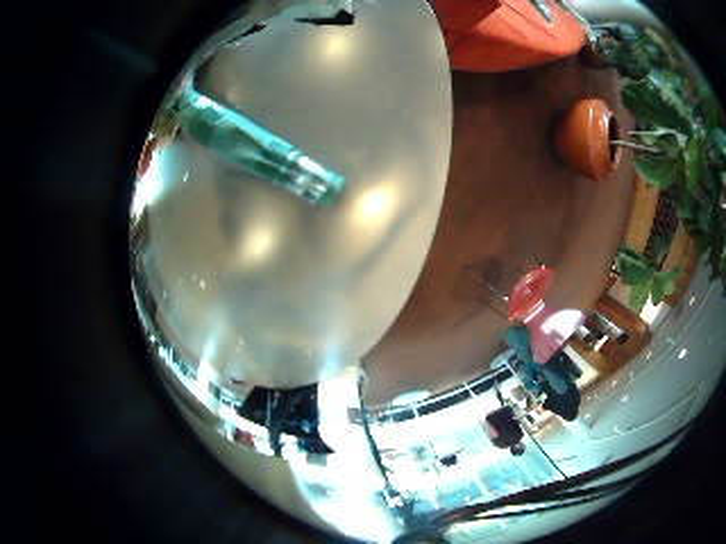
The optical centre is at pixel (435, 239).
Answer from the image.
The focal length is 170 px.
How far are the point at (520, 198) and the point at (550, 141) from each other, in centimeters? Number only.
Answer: 56.7
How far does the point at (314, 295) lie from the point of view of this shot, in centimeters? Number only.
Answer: 17.1
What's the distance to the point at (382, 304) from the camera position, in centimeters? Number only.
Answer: 21.2
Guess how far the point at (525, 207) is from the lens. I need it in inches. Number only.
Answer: 49.3
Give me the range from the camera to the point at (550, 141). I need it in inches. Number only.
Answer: 43.1
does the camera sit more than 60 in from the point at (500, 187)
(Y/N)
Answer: N
